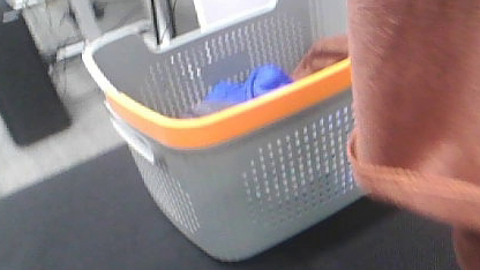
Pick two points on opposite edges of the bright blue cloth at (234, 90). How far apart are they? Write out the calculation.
Physical size ~ 9.9 cm
Edges: (206, 102), (283, 71)
Apparent size = sqrt((283 - 206)**2 + (102 - 71)**2) = 83 px
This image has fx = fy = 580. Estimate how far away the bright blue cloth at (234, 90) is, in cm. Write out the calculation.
Depth = focal length * physical size / apparent size = 580 * 9.9 / 83 = 69.2 cm
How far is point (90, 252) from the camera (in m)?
0.66
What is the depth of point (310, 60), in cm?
73.2
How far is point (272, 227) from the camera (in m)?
0.58
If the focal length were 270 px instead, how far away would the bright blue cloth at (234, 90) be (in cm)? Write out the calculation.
Depth = focal length * physical size / apparent size = 270 * 9.9 / 83 = 32.2 cm
